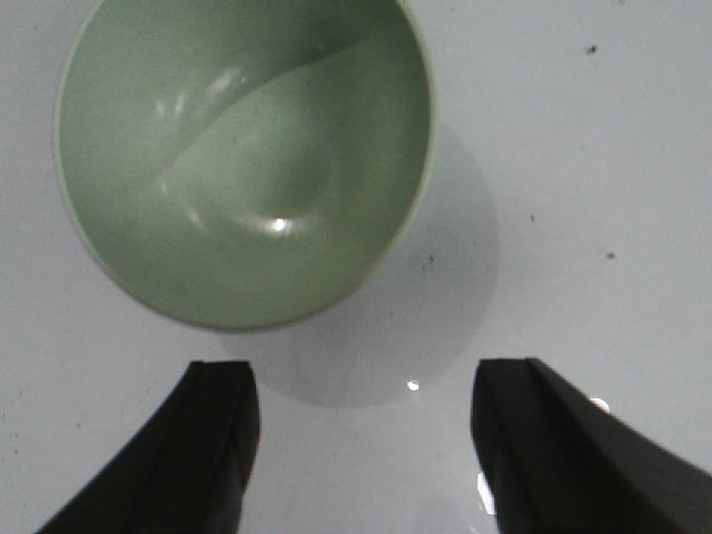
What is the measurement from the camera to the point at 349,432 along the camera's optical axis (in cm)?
23.6

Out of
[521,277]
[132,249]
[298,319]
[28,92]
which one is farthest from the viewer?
[28,92]

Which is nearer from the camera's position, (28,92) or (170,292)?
(170,292)

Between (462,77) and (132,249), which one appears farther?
(462,77)

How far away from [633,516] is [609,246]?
0.575 feet

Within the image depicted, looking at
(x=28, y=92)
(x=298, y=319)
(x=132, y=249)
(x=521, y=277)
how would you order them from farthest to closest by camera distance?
(x=28, y=92)
(x=521, y=277)
(x=132, y=249)
(x=298, y=319)

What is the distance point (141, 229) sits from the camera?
8.35 inches

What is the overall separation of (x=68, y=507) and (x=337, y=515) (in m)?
0.185

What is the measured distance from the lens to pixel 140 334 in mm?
252

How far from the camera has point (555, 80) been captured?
0.754 ft

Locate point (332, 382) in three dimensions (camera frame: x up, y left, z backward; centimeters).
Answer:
(-5.6, 0.9, -23.8)

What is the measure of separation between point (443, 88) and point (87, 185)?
0.148 metres

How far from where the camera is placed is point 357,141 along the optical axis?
22.9 centimetres

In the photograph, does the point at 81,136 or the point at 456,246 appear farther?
the point at 456,246

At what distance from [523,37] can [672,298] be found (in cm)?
12.3

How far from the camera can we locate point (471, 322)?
0.755 feet

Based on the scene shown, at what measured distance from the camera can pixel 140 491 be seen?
0.243 ft

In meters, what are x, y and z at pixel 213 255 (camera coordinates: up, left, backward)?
(0.000, 0.056, -0.221)

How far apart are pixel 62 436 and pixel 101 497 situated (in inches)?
8.45

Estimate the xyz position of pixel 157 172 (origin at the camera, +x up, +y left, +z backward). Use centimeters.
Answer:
(3.4, 8.1, -22.9)

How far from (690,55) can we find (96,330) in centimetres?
28.2

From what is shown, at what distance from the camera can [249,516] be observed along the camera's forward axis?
0.242 meters

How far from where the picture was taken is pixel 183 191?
0.766 feet
